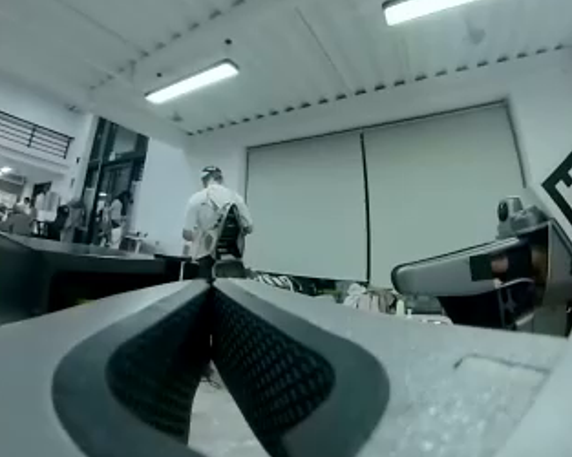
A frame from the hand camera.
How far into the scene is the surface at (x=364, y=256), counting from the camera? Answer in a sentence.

The distance from the camera to the surface at (x=364, y=256) comes out to 3.54 m.

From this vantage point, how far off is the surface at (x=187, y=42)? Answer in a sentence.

The camera sees the surface at (x=187, y=42) at a depth of 2.14 m.

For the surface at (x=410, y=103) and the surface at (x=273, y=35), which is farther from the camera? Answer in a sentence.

Comparing the surface at (x=410, y=103) with the surface at (x=273, y=35), the object at greater depth is the surface at (x=410, y=103).

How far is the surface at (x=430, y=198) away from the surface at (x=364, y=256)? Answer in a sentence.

A string stretched from the surface at (x=430, y=198) to the surface at (x=364, y=256) would measure 1.03 m.

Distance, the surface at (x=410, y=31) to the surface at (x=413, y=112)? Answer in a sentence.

The vector from the surface at (x=410, y=31) to the surface at (x=413, y=112) has a length of 1.14 m.

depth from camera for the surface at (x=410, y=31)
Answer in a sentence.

In this image, the depth of the surface at (x=410, y=31) is roughly 2.27 m.

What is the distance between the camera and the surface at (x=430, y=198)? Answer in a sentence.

In camera coordinates, the surface at (x=430, y=198) has a depth of 3.32 m.

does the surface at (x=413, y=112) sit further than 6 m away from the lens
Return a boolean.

False

